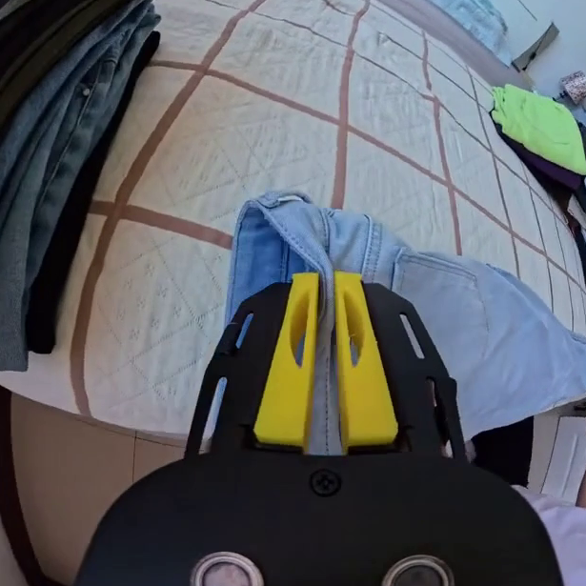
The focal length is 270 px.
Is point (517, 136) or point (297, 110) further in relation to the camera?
point (517, 136)

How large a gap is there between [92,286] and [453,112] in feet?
2.369

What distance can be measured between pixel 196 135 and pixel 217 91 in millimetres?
82

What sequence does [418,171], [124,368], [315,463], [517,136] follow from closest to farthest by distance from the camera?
[315,463], [124,368], [418,171], [517,136]

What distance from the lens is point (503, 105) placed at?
56.8 centimetres

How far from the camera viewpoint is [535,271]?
1.510 ft

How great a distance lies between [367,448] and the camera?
62 millimetres

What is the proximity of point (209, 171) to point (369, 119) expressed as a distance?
0.267 metres

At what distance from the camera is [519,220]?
18.76 inches

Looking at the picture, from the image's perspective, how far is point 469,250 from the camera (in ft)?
1.200

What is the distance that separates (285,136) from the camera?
0.287m

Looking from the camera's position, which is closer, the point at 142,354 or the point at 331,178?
the point at 142,354

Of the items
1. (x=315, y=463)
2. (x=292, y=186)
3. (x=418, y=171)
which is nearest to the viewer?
(x=315, y=463)

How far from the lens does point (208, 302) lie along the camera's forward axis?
0.735ft

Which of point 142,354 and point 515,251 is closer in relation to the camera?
point 142,354

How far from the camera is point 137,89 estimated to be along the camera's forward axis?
23.4 cm

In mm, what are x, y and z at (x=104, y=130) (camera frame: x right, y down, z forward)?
(-196, -160, 202)

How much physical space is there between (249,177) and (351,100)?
0.239 meters

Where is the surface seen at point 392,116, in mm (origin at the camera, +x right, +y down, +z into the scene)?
(162, -295, 368)

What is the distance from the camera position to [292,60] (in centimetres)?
31.8

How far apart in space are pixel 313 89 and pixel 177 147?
22.6cm

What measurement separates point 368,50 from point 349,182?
38.2cm

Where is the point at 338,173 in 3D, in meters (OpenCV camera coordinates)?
(0.054, -0.144, 0.301)
